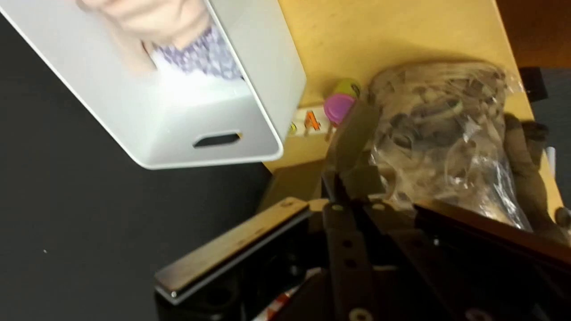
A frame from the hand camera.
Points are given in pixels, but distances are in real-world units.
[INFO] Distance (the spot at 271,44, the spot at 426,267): 14.8 inches
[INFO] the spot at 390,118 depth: 15.3 inches
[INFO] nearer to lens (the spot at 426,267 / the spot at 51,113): the spot at 426,267
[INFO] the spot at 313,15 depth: 17.4 inches
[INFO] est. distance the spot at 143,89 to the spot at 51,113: 6.0 inches
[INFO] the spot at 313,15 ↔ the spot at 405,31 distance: 4.8 inches
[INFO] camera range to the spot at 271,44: 16.3 inches
